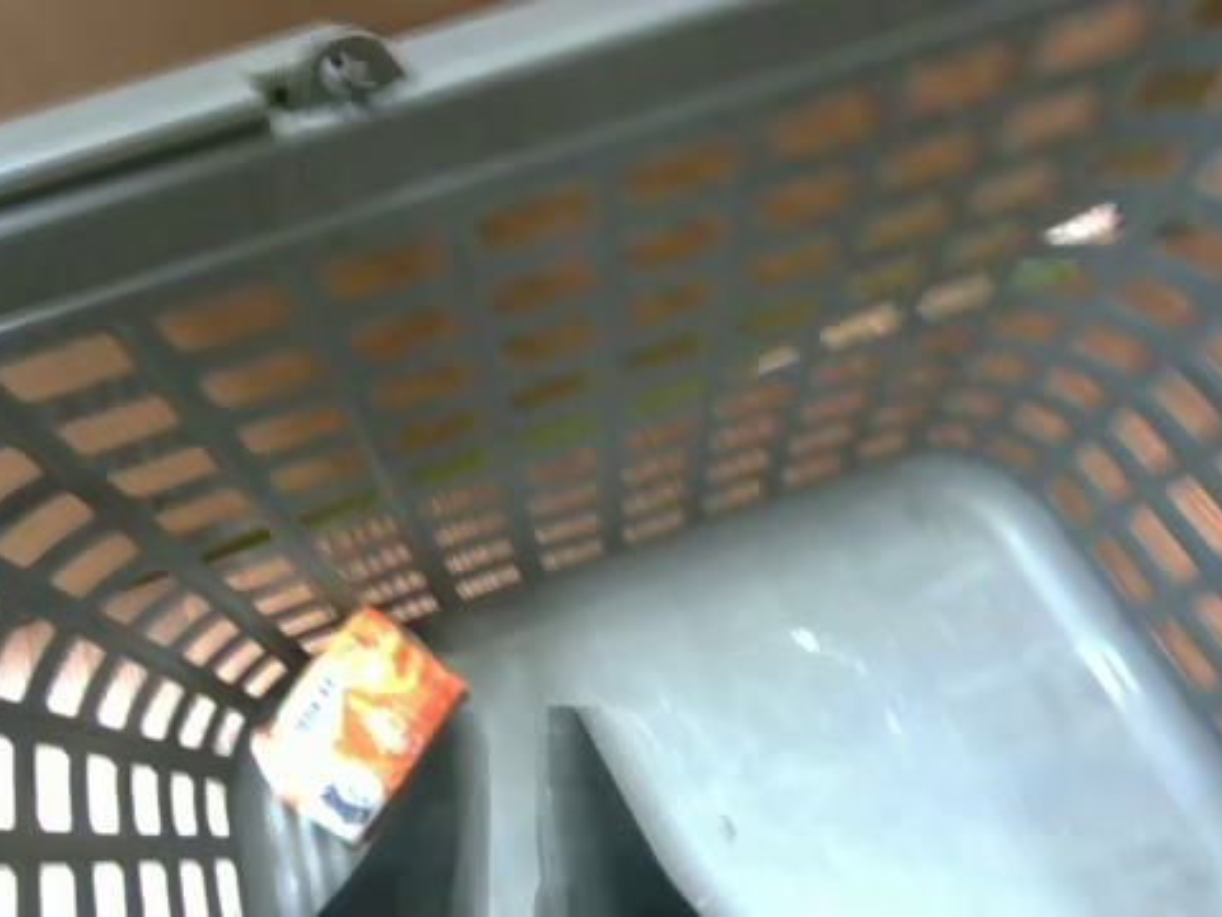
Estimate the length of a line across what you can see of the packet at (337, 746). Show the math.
Physical span ~ 7.5 cm
Endpoints: (291, 806), (419, 644)
Apparent span = sqrt((419 - 291)**2 + (806 - 644)**2) = 206 px
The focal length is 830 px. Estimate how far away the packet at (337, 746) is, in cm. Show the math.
Depth = focal length * physical span / apparent span = 830 * 7.5 / 206 = 30.2 cm
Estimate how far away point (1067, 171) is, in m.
0.23
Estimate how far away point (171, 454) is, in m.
0.21
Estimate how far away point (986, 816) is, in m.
0.30
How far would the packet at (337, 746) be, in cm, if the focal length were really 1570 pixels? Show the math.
Depth = focal length * physical span / apparent span = 1570 * 7.5 / 206 = 57.2 cm
